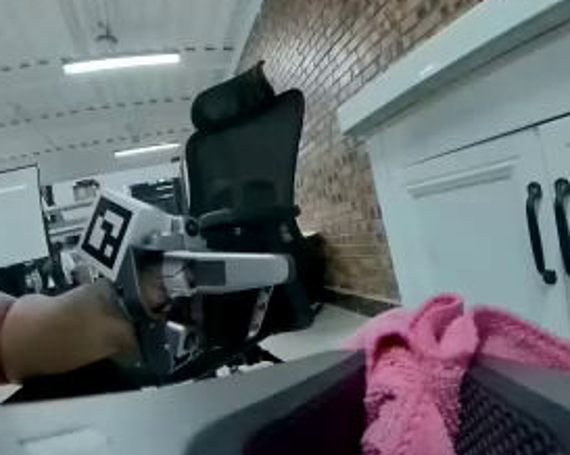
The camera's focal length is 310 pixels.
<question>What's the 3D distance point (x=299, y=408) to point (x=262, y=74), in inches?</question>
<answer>42.4</answer>
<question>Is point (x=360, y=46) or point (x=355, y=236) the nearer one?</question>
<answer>point (x=360, y=46)</answer>
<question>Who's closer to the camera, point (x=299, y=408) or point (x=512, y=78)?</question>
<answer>point (x=299, y=408)</answer>
